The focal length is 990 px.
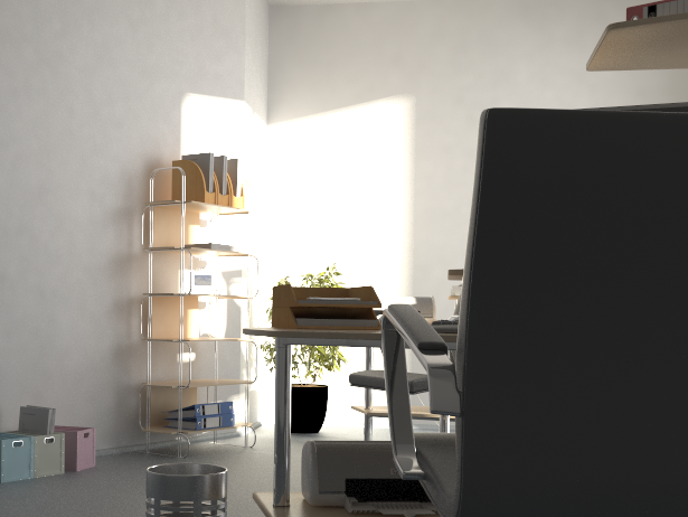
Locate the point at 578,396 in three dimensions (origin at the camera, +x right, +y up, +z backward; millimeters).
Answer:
(332, -197, -1430)

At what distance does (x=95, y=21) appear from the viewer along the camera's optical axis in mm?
5312

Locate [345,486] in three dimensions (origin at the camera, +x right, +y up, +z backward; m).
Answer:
(0.00, -0.57, -2.47)

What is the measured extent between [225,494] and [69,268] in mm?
2919

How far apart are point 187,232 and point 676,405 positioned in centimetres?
456

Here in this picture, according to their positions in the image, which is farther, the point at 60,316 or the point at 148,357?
the point at 148,357

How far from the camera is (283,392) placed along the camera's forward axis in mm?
2489

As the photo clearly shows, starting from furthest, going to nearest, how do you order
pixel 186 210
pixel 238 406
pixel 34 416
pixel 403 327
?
pixel 238 406 > pixel 186 210 > pixel 34 416 > pixel 403 327

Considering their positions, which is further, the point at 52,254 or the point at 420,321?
the point at 52,254

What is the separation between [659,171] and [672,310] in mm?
201

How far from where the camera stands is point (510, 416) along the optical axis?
1.42m

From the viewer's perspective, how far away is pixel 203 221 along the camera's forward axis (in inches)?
236

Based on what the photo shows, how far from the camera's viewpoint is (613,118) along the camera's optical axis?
1.36m

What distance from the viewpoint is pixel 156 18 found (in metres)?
5.71

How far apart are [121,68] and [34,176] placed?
2.93 ft

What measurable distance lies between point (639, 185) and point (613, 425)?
34cm

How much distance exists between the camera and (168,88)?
19.0ft

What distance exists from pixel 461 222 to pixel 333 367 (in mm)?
1396

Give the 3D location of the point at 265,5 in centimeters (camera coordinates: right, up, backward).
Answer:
(-56, 178, -710)

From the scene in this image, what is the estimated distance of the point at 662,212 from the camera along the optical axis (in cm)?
140

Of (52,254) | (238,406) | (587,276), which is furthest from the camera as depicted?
(238,406)

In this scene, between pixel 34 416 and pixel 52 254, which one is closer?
pixel 34 416

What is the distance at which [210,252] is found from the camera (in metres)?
5.57
